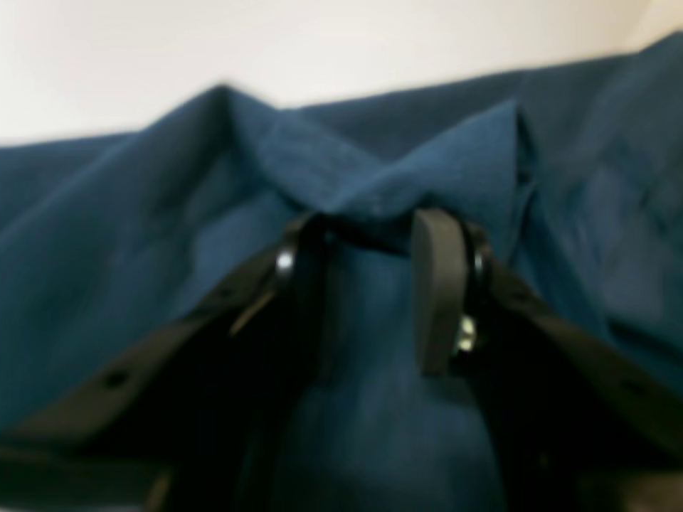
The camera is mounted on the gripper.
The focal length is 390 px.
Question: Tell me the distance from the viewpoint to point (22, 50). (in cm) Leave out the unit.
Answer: 13.2

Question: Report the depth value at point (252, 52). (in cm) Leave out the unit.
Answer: 15.2

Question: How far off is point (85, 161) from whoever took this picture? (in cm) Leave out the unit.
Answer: 12.6

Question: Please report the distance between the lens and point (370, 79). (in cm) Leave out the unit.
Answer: 16.3

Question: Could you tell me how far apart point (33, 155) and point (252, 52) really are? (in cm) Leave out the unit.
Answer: 8.1

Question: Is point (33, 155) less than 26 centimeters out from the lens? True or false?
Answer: True

